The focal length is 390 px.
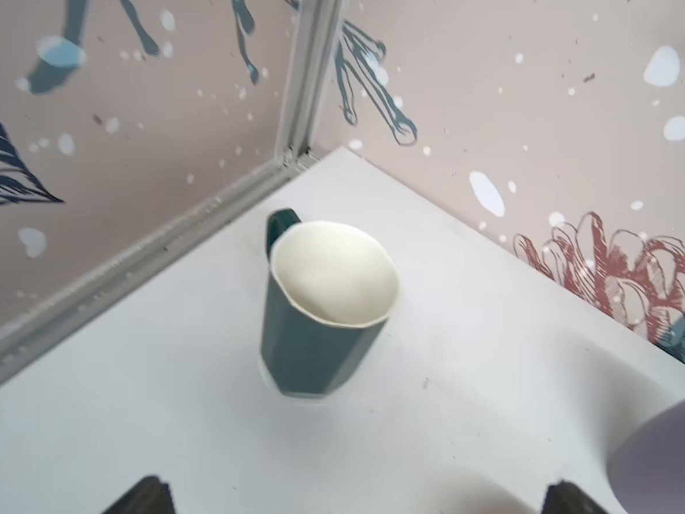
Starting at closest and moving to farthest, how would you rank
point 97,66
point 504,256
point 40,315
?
point 97,66 → point 40,315 → point 504,256

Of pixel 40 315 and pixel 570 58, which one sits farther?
pixel 570 58

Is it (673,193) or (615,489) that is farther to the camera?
(673,193)

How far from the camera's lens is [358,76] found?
1.698 feet

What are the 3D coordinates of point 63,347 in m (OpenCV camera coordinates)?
(-0.193, 0.060, 0.278)

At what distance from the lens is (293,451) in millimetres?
271

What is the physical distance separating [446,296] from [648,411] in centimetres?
24.2

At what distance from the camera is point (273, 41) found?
1.491ft

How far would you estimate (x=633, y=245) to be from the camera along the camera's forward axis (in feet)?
1.499

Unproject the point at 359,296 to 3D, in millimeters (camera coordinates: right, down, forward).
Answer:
(13, 27, 276)

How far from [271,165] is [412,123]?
197 millimetres

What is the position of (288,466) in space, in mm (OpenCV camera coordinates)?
(-36, 135, 263)

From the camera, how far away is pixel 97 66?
0.296 m

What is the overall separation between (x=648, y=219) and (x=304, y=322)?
17.52 inches

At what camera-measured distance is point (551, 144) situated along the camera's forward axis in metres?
0.450

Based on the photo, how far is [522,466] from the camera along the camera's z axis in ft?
1.017

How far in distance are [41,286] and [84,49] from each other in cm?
17.9

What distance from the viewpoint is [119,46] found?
30.3 centimetres

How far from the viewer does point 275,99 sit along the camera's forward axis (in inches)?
20.11

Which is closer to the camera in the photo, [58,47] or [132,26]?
[58,47]

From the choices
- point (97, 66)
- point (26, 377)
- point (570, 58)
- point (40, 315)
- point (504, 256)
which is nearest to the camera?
point (26, 377)

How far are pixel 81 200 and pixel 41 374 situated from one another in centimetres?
13.5

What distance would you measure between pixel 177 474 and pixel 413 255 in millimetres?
310
